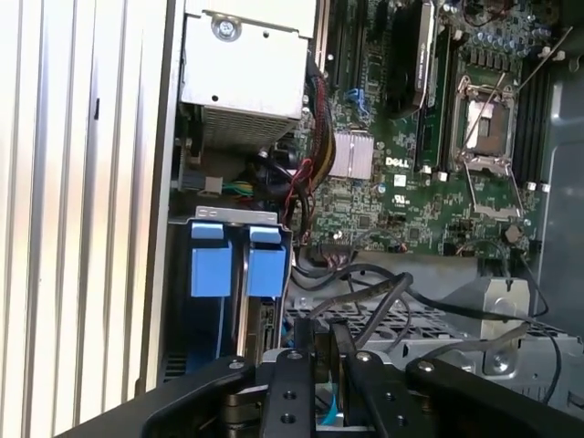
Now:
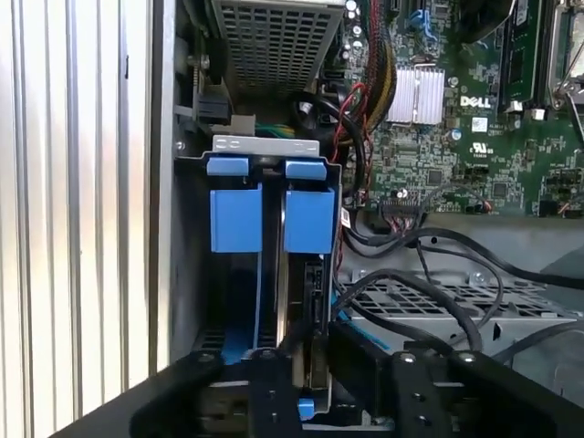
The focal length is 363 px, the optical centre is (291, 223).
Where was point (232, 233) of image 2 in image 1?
[207, 281]
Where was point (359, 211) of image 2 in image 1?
[301, 248]
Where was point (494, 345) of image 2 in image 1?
[403, 361]
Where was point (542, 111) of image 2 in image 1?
[445, 174]
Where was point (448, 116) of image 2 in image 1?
[376, 172]
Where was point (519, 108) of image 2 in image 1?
[429, 171]
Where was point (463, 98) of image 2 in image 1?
[387, 158]
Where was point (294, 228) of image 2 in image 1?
[255, 278]
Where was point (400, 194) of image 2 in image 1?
[336, 236]
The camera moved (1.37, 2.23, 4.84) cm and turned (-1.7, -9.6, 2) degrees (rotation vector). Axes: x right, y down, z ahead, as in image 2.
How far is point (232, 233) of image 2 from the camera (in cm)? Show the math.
Match in image 1: (207, 281)
Lens distortion: small
Corrected for the turn = (207, 281) rotated by (1.7, 9.6, -2) degrees = (271, 271)
Parallax in x = 271 - 232 = 39 px
Pixels from centre = 271 - 291 = -20 px
Depth = (focal length × move right - pixels from centre × move ahead) / parallax = (363 × 1.37 - (-20) × 4.84) / 39 = (497.31 - (-96.8)) / 39 = 594.11 / 39 = 15.2 cm
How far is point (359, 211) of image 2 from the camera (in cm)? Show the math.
Match in image 1: (301, 248)
Lens distortion: small
Corrected for the turn = (301, 248) rotated by (1.7, 9.6, -2) degrees = (363, 236)
Parallax in y = 236 - 211 = 25 px
Pixels from centre = 236 - 223 = 13 px
Depth = (focal length × move down - pixels from centre × move ahead) / parallax = (363 × 2.23 - 13 × 4.84) / 25 = (809.49 - 62.92) / 25 = 746.57 / 25 = 29.9 cm
